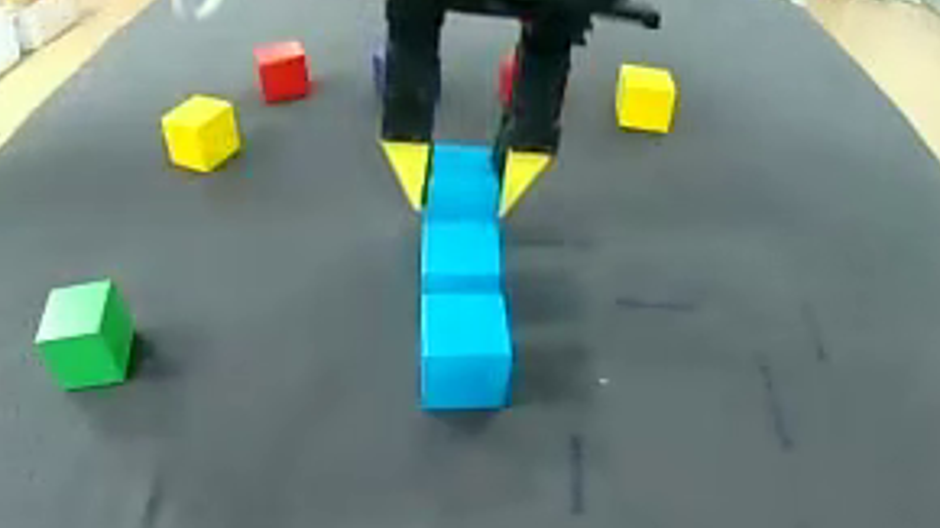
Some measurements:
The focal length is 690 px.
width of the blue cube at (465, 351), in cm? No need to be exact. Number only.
3
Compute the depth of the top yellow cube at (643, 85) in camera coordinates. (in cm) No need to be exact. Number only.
36
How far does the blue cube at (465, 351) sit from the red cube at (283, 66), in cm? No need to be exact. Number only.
27
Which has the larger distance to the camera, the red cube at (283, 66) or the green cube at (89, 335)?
red cube
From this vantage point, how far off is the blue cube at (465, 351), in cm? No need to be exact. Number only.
23
